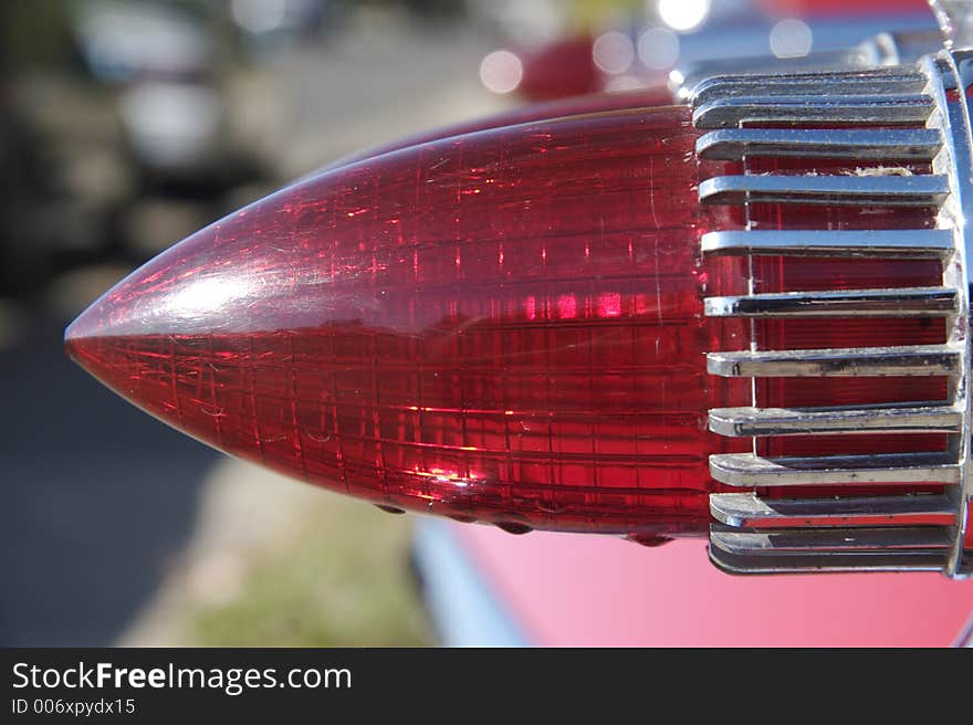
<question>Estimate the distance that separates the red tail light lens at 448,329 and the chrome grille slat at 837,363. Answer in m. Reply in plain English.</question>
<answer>It comes to 0.076 m.</answer>
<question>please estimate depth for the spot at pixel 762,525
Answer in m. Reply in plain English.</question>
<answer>The spot at pixel 762,525 sits about 0.332 m away.</answer>
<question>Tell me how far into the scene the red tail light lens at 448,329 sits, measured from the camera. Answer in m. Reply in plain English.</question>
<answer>Close to 0.334 m.</answer>
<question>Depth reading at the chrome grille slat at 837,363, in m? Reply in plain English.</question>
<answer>Maybe 0.317 m.</answer>
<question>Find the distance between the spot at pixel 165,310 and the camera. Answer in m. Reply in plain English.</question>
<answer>The depth is 0.350 m.</answer>
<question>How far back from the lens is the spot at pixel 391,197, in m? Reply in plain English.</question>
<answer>The camera is 0.345 m from the spot at pixel 391,197.</answer>
